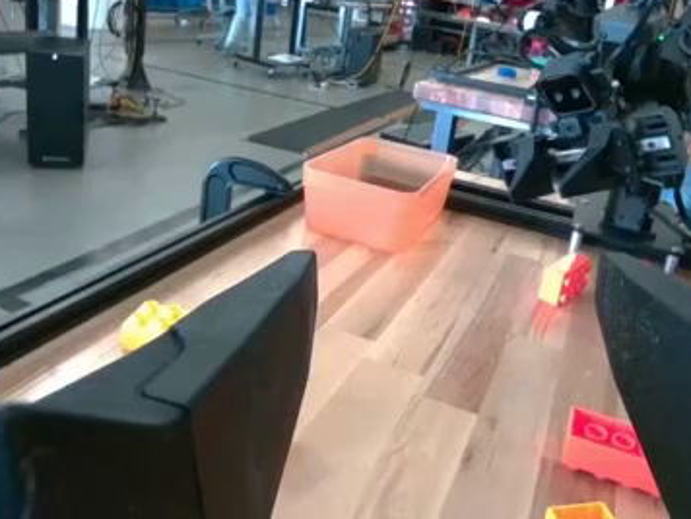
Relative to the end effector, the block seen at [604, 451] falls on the right.
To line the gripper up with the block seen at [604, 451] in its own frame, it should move 10cm right and 22cm down.
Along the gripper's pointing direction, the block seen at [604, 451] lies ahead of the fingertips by 19cm.
